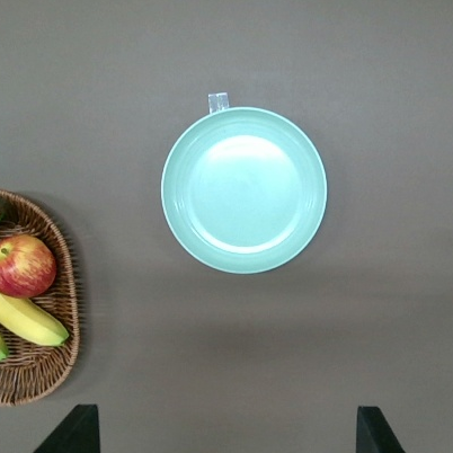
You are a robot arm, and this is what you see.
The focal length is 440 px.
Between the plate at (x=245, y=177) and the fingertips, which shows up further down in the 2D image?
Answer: The fingertips.
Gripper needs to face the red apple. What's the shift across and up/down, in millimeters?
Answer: Left 260 mm and up 19 mm.
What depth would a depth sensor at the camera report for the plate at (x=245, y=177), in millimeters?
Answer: 538 mm.
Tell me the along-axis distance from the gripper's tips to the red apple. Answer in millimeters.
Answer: 332 mm.
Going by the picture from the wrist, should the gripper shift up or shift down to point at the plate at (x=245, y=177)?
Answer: Up.
